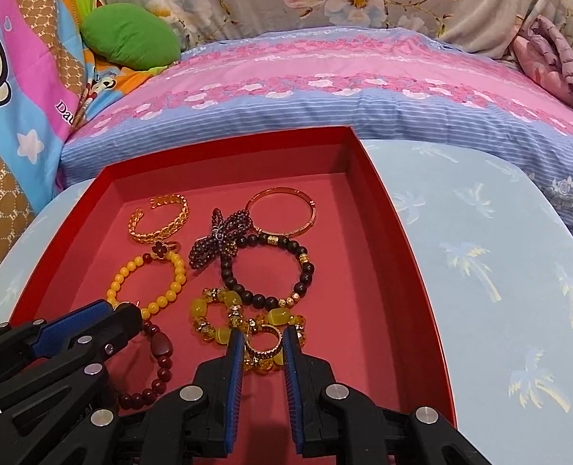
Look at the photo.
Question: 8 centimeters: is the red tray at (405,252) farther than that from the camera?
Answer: yes

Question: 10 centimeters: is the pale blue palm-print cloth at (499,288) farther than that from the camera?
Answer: yes

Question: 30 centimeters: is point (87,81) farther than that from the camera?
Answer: yes

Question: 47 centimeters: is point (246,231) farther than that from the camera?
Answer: no

